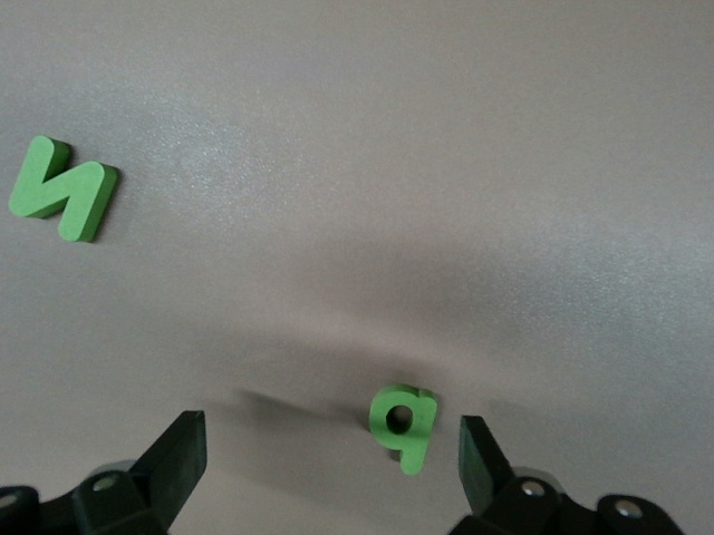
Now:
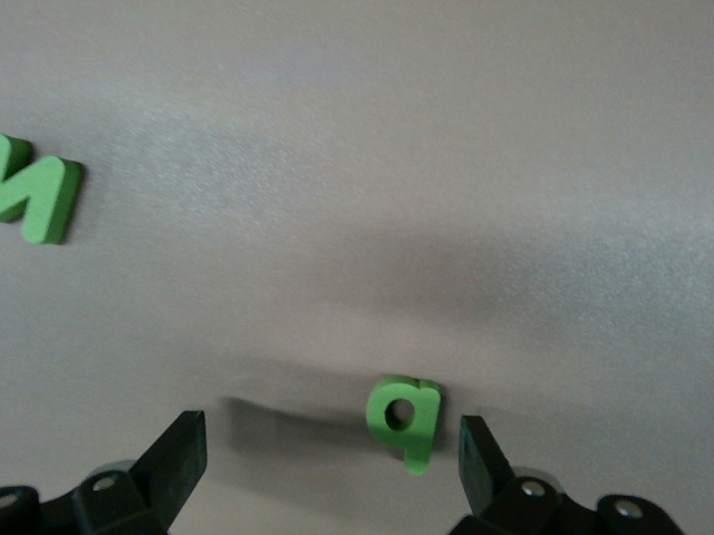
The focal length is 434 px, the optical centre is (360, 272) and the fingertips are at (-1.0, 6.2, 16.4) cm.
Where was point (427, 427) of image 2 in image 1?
[424, 431]
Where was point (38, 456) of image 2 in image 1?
[53, 440]
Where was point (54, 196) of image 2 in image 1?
[92, 198]
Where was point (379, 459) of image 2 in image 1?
[377, 459]
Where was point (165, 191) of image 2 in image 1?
[196, 200]
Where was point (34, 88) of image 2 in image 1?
[79, 95]
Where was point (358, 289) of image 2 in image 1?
[369, 303]
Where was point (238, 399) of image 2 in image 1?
[249, 395]
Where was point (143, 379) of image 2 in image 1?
[160, 373]
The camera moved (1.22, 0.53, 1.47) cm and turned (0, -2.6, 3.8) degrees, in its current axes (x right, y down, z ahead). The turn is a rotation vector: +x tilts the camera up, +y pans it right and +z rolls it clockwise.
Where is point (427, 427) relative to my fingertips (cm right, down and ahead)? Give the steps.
Same point in image 1: (424, 431)
Lens distortion: small
Without the rotation = (424, 431) rotated by (0, 2.6, -3.8) degrees = (455, 427)
Parallax in x = 455 - 427 = 28 px
Pixels from centre = 455 - 360 = 95 px
Depth = (focal length * move right - pixels from centre * move ahead) / parallax = (434 * 1.22 - 95 * 1.47) / 28 = (529.48 - 139.65) / 28 = 389.83 / 28 = 13.9 cm
Right of the camera = (x - centre x) * depth / focal length = (427 - 360) * 13.9 / 434 = 2.1 cm
Down from the camera = (y - centre y) * depth / focal length = (427 - 272) * 13.9 / 434 = 5.0 cm
From the fingertips = (right, down, depth) - fingertips = (2.1, 5.0, 13.9) - (-1.0, 6.2, 16.4) = (3.1, -1.2, -2.5) cm
Is that point where the fingertips would close? maybe
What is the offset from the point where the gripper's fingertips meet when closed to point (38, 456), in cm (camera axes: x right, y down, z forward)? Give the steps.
Same point in image 1: (53, 440)
Lens distortion: small
Without the rotation = (53, 440) rotated by (0, 2.6, -3.8) degrees = (93, 454)
Parallax in x = 93 - 38 = 55 px
Pixels from centre = 93 - 360 = -267 px
Depth = (focal length * move right - pixels from centre * move ahead) / parallax = (434 * 1.22 - (-267) * 1.47) / 55 = (529.48 - (-392.49)) / 55 = 921.97 / 55 = 16.8 cm
Right of the camera ~ -12.6 cm
Down from the camera ~ 7.2 cm
From the fingertips = (right, down, depth) - fingertips = (-12.6, 7.2, 16.8) - (-1.0, 6.2, 16.4) = (-11.6, 1.0, 0.4) cm
Is that point where the fingertips would close? no
